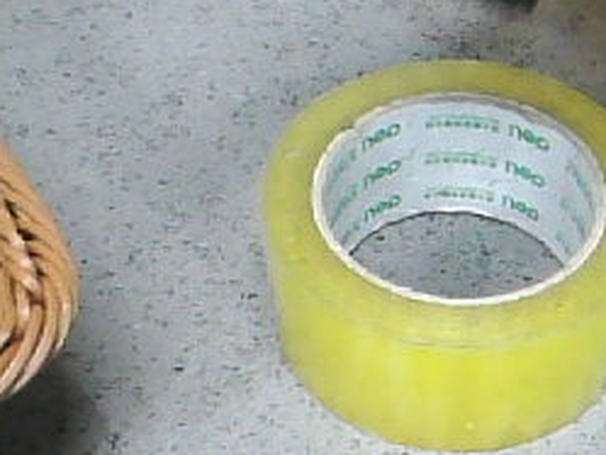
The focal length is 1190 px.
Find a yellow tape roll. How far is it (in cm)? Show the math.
Pixel: (497, 142)
Edges: (463, 62), (463, 448)
Size in the image = 448 - 62 = 386 px
Real size ≈ 11.9 cm
Depth = focal length * real size / size in the image = 1190 * 11.9 / 386 = 36.7 cm
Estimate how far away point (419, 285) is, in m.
0.375
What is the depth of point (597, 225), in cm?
32.8
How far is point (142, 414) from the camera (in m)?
0.338
